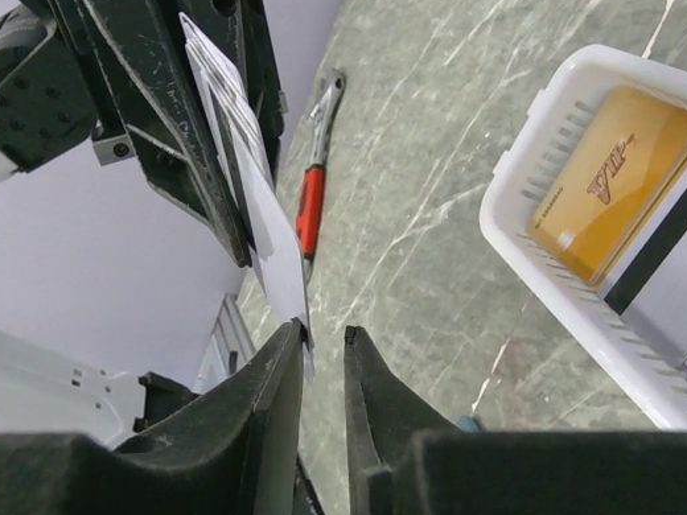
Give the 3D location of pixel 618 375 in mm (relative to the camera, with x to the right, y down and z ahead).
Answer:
(103, 44, 213)

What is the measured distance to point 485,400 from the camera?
1.094 feet

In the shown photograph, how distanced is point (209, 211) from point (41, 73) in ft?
0.467

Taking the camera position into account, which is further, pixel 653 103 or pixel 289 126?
pixel 289 126

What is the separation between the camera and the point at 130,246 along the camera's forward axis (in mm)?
779

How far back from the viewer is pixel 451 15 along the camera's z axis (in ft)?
1.555

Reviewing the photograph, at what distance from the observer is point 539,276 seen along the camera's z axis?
0.859 feet

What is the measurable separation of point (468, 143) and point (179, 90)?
0.898ft

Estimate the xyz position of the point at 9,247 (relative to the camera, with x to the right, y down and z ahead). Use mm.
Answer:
(-426, -12, 728)

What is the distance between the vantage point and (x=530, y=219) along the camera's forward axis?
0.309 m

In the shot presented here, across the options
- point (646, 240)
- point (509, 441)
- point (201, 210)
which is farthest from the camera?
point (646, 240)

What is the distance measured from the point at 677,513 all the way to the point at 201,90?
17.1 centimetres

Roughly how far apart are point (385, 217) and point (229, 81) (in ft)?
1.063

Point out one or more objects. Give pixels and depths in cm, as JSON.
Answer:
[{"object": "pale card", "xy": [271, 233], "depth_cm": 17.2}]

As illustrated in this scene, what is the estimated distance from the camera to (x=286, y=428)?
0.099 meters

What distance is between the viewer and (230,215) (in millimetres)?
178

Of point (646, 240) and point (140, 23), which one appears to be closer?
point (140, 23)

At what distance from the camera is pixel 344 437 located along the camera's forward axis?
0.466 m
